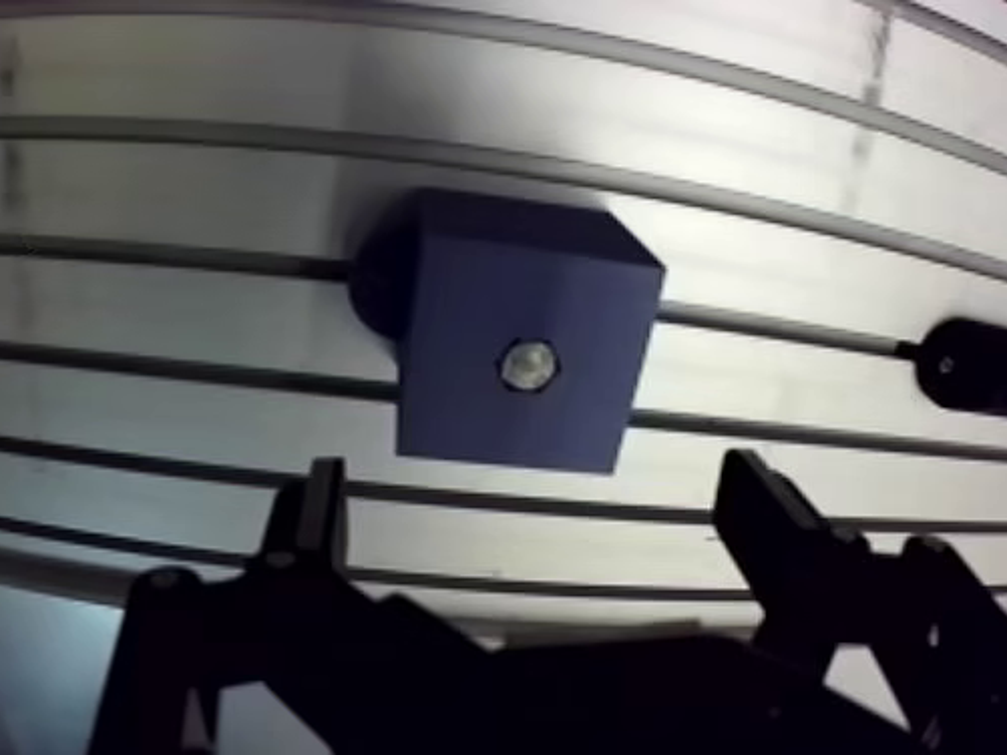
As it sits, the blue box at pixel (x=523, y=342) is seven centimetres tall.
